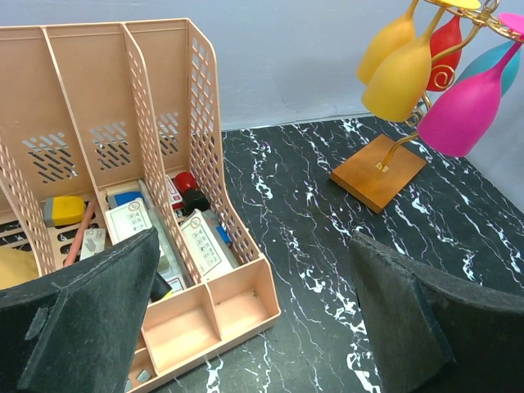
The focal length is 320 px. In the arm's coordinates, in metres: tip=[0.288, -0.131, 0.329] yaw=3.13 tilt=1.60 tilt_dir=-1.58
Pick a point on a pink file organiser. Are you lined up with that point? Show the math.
Pink file organiser: pixel (205, 123)
Going straight down, the gripper lands at: (207, 386)
Error right in the image ≈ -0.043 m
Error up in the image ≈ 0.290 m
Image right, in the arm's axes = (cos(yaw), sin(yaw)) = (cos(3.13), sin(3.13)) = (-1.000, 0.012)
Image up, in the arm's axes = (-sin(yaw), cos(yaw)) = (-0.012, -1.000)
Move = error right × image right + error up × image up = -0.043 × (-1.000, 0.012) + 0.290 × (-0.012, -1.000) = (0.040, -0.291) m
New position = tip + move = (0.288, -0.131) + (0.040, -0.291) = (0.328, -0.422) m
Distance to move = √(0.040² + (-0.291)²) = 0.294 m
Lined up (within 0.02 m)? 0.294 ≥ 0.02, so no
